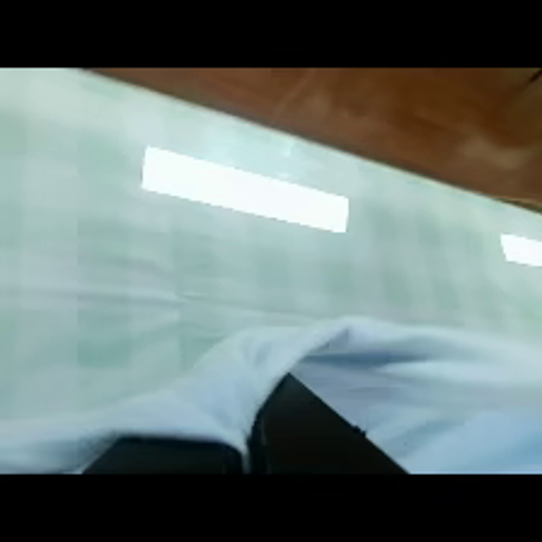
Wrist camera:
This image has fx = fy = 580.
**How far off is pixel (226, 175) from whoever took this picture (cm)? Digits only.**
52.8

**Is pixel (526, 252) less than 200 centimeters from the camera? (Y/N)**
Y

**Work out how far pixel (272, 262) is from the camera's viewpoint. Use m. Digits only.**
0.519

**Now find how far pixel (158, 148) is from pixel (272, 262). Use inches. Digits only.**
5.5

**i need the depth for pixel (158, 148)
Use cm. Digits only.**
49.8

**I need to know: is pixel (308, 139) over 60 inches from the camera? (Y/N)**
N

